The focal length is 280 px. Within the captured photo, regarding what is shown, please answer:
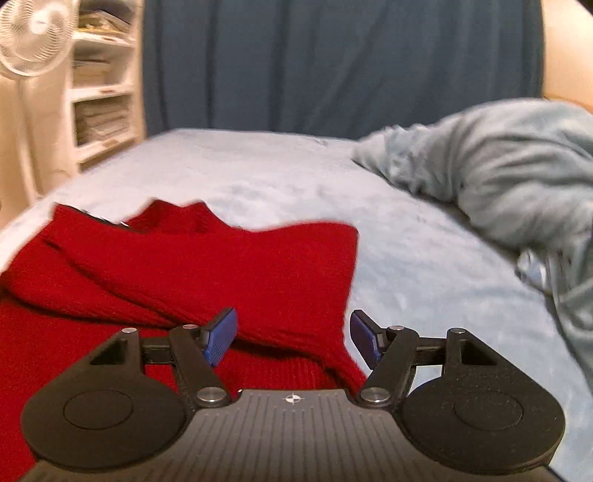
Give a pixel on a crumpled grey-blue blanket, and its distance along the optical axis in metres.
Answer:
(500, 174), 0.383 metres

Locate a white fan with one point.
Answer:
(33, 33)

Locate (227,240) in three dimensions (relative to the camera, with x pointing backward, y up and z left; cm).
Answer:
(-30.5, 0.9, 7.4)

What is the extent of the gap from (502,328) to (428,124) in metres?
1.098

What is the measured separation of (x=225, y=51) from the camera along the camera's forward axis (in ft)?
3.047

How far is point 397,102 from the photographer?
1.030 metres

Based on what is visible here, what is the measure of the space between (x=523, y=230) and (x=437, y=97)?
3.110 ft

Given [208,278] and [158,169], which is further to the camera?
[158,169]

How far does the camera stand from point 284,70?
99.9 centimetres

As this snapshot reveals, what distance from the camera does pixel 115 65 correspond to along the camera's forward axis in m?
0.855

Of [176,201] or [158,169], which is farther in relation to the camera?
[158,169]

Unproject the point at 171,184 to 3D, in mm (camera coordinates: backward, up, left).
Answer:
(-554, 138, 265)

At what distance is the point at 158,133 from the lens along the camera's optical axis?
1.116 metres

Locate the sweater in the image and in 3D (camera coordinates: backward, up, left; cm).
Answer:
(208, 267), at (-26.8, -1.9, 8.5)

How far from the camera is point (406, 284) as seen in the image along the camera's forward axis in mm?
325

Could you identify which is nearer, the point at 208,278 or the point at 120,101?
the point at 208,278

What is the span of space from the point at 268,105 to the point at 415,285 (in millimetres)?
1036

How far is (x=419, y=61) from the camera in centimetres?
91.9

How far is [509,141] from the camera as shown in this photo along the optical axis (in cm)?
36.0

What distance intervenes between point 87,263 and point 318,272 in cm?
25.2
